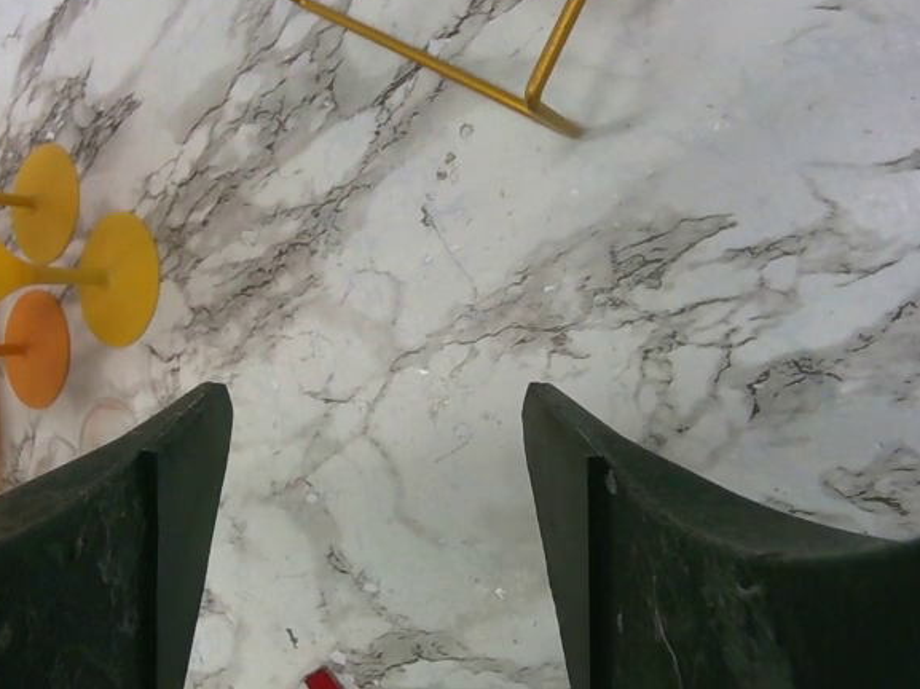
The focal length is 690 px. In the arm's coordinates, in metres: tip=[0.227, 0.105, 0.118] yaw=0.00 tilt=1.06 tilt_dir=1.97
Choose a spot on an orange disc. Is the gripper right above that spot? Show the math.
Orange disc: pixel (35, 324)
Where the gripper would land: (572, 381)
Offset right in the image ~ -0.343 m
Offset up in the image ~ 0.031 m
Image right, in the arm's axes = (cos(yaw), sin(yaw)) = (cos(0.00), sin(0.00)) = (1.000, 0.000)
Image up, in the arm's axes = (-sin(yaw), cos(yaw)) = (0.000, 1.000)
Move = offset right * image right + offset up * image up = -0.343 * (1.000, 0.000) + 0.031 * (0.000, 1.000) = (-0.343, 0.031) m
Goal = tip + move = (0.227, 0.105) + (-0.343, 0.031) = (-0.116, 0.136) m
Distance to move = sqrt((-0.343)**2 + 0.031**2) = 0.344 m
Lined up (within 0.02 m)? 0.344 >= 0.02, so no
